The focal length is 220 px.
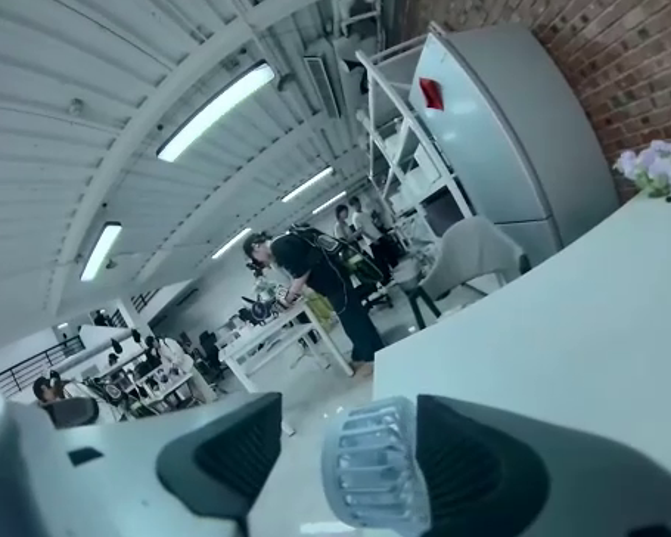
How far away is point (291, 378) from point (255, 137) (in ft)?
10.513

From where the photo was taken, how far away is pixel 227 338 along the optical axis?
4342 mm

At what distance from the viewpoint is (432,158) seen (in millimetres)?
1195

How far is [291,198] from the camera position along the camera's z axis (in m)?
4.344

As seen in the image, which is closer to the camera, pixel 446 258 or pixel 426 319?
pixel 446 258

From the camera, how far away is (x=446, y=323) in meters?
0.386

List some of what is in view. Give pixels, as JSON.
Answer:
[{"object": "fan", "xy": [378, 468]}]

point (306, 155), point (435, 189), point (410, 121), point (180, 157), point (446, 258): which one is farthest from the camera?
point (306, 155)

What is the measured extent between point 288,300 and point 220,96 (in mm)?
1715

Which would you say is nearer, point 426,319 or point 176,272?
point 426,319

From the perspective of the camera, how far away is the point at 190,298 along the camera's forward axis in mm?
4451

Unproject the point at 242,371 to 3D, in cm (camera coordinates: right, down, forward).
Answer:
(-67.9, 73.2, 146.0)

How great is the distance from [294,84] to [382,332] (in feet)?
9.909

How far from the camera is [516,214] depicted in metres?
0.808

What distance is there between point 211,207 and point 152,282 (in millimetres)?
2260

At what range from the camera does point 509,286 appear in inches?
13.96

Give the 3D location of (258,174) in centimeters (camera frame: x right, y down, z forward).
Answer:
(-135.2, -165.1, 370.7)

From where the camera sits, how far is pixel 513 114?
0.608 m
